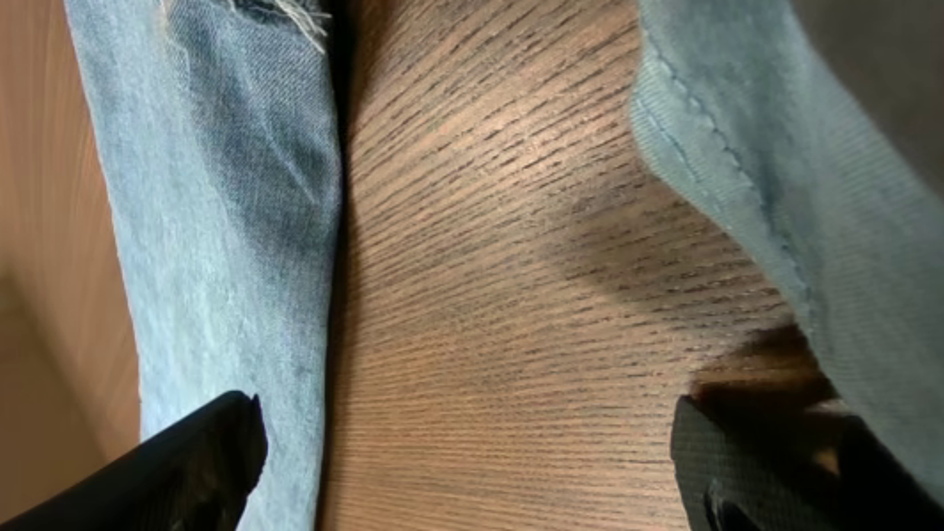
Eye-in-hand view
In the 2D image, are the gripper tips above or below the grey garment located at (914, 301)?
below
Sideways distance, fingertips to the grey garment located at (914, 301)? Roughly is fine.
right: 49 mm
